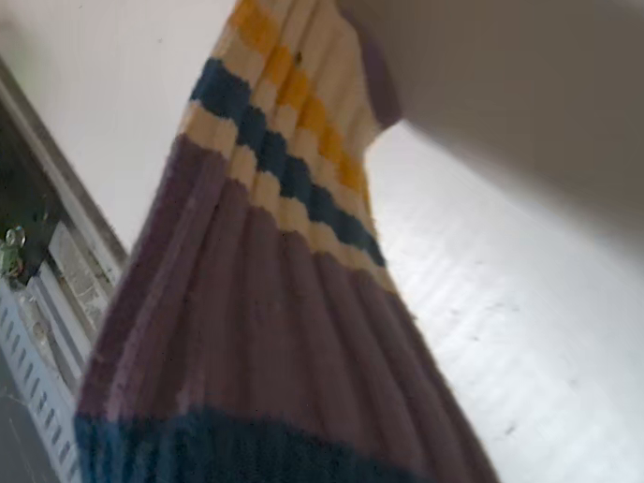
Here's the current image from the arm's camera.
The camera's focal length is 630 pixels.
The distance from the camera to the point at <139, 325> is ninety-two millimetres.
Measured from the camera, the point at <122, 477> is eighty-four millimetres away.
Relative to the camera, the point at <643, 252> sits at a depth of one hundred eighty-six millimetres.
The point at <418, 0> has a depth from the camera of two hundred ten millimetres.
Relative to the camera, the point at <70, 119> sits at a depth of three hundred twenty-one millimetres.
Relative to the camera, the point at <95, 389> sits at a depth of eighty-eight millimetres.
